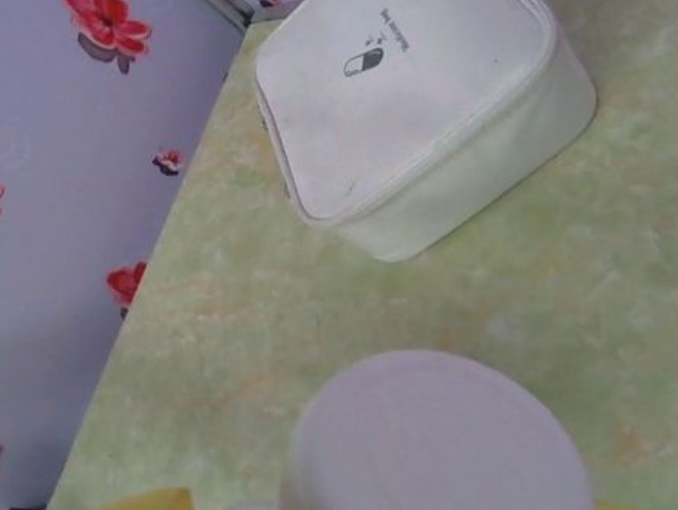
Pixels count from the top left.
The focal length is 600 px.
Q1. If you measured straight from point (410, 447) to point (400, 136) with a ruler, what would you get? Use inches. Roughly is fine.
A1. ~15 inches

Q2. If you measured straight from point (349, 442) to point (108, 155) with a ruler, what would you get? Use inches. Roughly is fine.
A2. ~31 inches

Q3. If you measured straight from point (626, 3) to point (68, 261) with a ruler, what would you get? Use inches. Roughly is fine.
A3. ~26 inches

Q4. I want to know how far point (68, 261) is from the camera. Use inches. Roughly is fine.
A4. ~30 inches

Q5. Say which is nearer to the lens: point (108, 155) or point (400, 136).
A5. point (400, 136)

